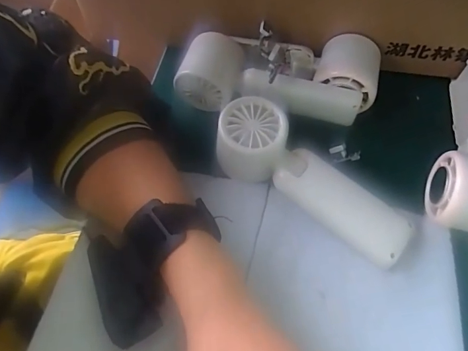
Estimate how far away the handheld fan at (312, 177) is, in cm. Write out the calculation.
Opposite edges: (218, 120), (412, 235)
True size ≈ 17.3 cm
Size in the image = √((412 − 218)² + (235 − 120)²) = 226 px
Focal length ≈ 390 px
Distance = focal length × true size ÷ size in the image = 390 × 17.3 ÷ 226 = 29.9 cm
